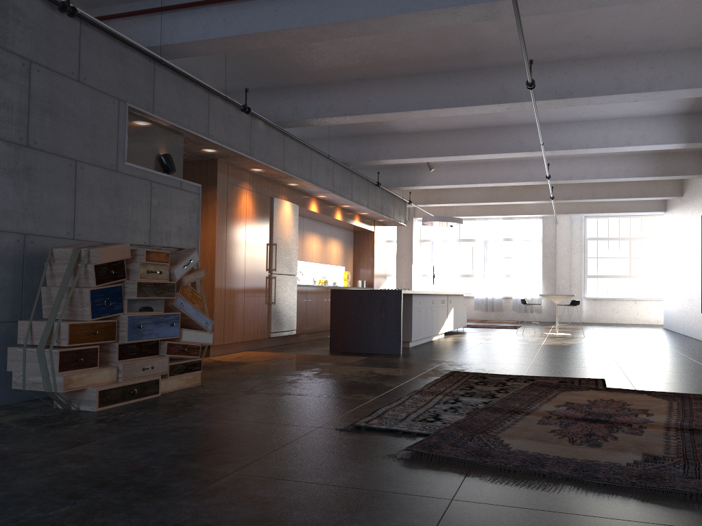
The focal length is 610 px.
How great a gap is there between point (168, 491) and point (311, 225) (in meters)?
10.2

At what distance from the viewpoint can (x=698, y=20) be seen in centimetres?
669

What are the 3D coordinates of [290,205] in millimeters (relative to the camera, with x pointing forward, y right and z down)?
(10341, -1475, -1213)

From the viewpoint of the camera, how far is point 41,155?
4968 millimetres

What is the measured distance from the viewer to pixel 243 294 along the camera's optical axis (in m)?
8.99

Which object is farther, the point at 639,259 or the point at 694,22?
the point at 639,259

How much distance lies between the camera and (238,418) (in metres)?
4.28

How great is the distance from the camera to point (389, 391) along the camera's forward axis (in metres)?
5.59

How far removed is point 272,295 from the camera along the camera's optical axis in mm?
9804

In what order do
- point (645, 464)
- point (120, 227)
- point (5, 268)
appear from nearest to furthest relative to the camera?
point (645, 464) < point (5, 268) < point (120, 227)

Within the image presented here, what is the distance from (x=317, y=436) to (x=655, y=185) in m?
14.3

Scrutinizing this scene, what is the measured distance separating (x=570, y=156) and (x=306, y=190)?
6102 mm

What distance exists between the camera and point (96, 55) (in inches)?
218

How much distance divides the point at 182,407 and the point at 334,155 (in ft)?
26.4

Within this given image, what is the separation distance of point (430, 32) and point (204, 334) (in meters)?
4.30

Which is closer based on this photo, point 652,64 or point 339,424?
point 339,424

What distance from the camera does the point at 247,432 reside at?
12.7 feet

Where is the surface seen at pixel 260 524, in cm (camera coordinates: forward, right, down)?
(234, -45, 96)

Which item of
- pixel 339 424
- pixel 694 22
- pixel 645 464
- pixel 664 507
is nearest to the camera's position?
pixel 664 507

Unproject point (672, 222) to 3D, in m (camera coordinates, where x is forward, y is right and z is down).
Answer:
(16.92, 8.23, -1.51)

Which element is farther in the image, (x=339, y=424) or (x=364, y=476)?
(x=339, y=424)

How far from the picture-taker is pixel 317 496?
105 inches

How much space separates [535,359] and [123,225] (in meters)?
5.72
